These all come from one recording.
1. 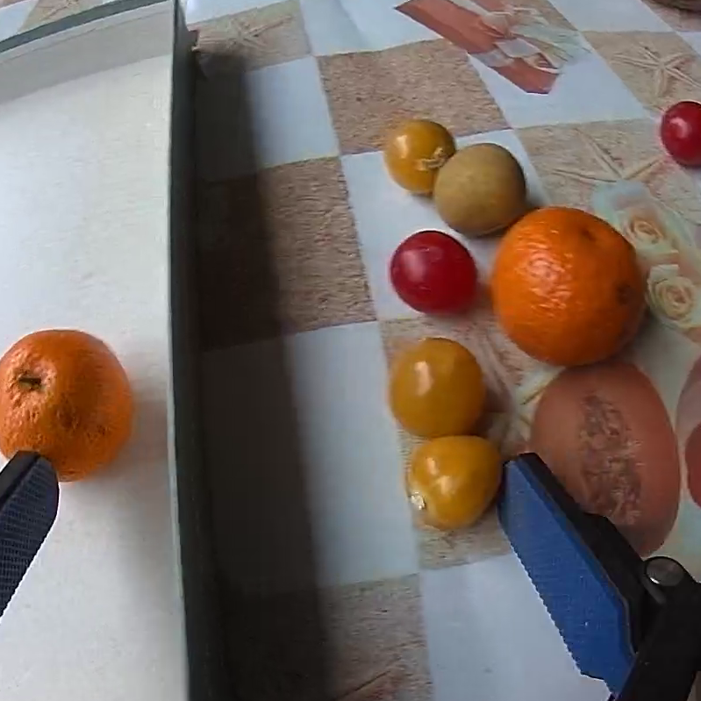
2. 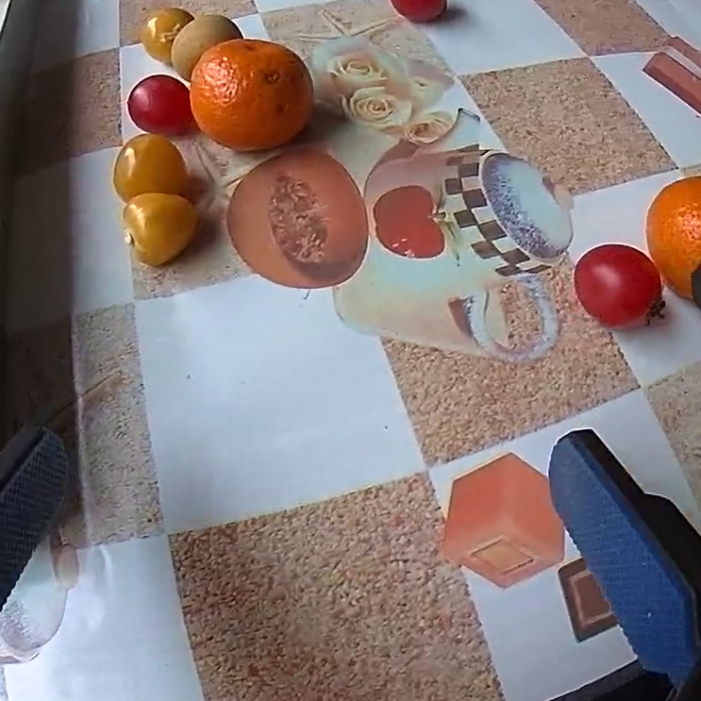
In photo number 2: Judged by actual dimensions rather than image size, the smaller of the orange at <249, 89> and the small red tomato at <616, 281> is the small red tomato.
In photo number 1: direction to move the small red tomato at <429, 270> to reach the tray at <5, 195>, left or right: left
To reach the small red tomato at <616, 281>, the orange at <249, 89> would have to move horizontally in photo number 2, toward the right.
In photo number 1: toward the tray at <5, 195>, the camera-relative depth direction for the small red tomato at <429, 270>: farther
